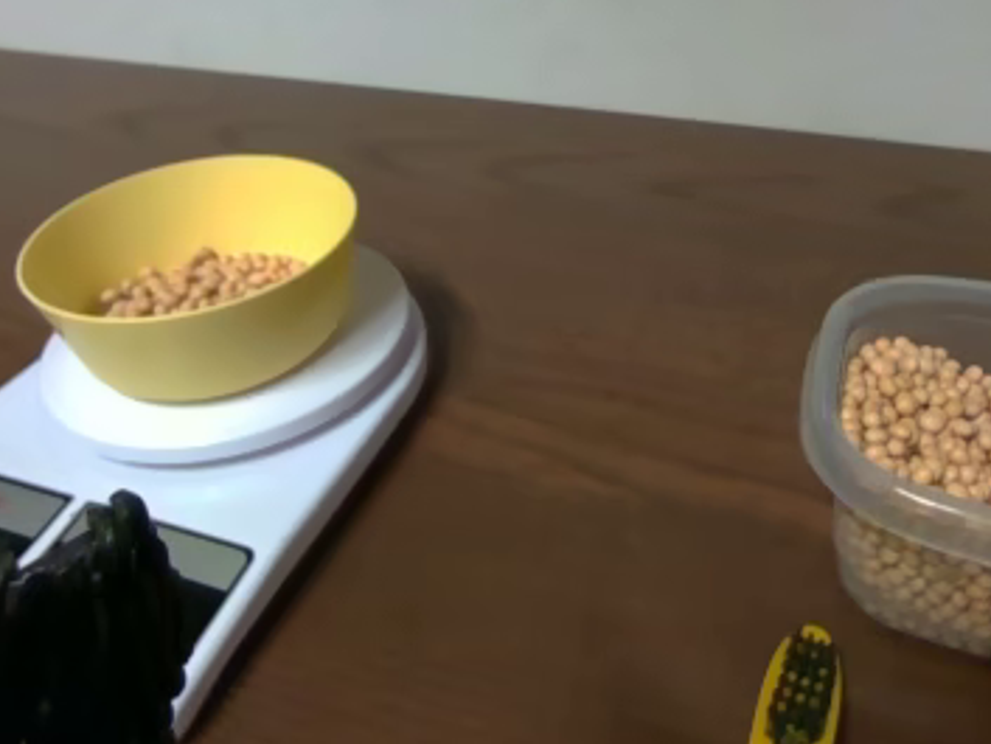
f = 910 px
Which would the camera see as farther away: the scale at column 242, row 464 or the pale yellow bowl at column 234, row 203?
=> It's the pale yellow bowl.
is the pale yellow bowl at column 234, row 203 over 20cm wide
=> No
